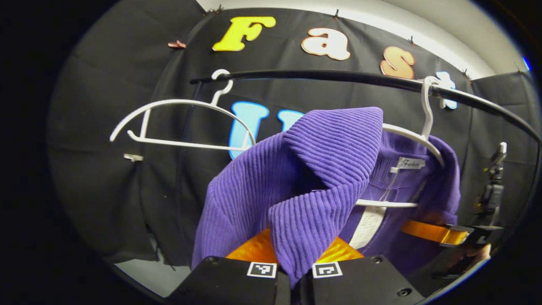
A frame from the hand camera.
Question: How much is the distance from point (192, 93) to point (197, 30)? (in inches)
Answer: 22.3

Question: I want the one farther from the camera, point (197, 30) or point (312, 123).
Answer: point (197, 30)

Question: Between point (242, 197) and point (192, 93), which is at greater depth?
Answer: point (192, 93)

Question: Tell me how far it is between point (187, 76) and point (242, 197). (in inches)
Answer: 35.6

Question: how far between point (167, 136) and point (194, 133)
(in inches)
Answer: 7.3

